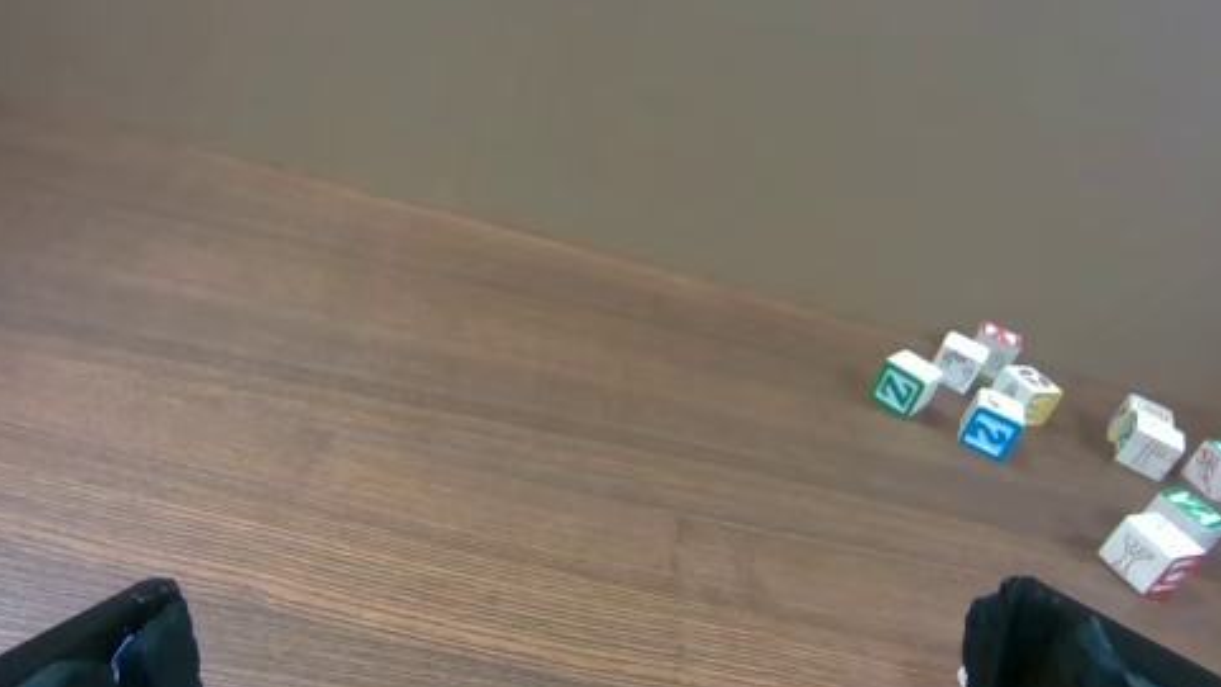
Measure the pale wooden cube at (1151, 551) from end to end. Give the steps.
True size ≈ 3.8 cm
Endpoints: (1127, 580), (1173, 525)
Size in pixels = √((1173 − 1127)² + (580 − 525)²) = 72 px
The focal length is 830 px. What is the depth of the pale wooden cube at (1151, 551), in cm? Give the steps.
Distance = focal length × true size / size in pixels = 830 × 3.8 / 72 = 43.8 cm
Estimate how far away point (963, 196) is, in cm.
60.7
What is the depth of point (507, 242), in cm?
60.8
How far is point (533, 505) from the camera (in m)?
0.37
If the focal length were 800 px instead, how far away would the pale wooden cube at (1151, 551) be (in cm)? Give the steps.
Distance = focal length × true size / size in pixels = 800 × 3.8 / 72 = 42.2 cm
